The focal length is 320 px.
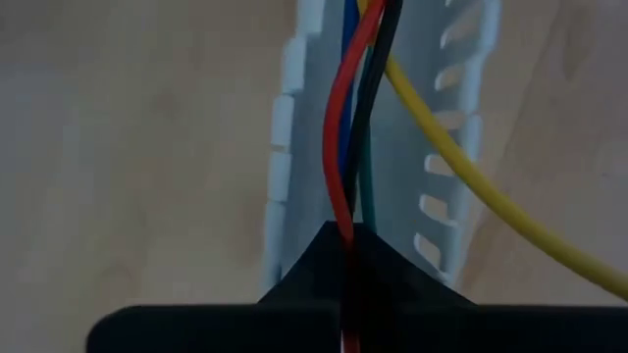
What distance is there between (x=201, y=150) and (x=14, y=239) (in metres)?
0.099

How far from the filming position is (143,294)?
0.468 ft

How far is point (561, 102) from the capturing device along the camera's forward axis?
126mm

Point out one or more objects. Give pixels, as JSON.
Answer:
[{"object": "cables", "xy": [345, 156]}]

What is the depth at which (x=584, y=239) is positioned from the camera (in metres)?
0.129

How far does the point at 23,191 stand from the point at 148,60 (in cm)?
8.4

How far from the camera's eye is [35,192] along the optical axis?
0.469 feet

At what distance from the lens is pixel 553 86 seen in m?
0.126

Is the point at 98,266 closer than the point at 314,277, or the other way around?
the point at 314,277

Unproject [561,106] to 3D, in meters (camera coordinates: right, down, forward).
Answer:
(0.098, -0.029, 0.126)

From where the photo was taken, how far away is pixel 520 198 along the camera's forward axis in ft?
0.425

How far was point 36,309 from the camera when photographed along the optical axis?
14.7 cm

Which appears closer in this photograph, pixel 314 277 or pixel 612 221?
pixel 314 277

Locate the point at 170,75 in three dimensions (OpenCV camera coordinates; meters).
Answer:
(-0.063, -0.044, 0.136)

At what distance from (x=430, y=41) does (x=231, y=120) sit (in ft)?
0.289

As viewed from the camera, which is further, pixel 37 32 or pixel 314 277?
pixel 37 32

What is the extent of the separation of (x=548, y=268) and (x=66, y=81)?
0.221 m

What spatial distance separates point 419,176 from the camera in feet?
0.434
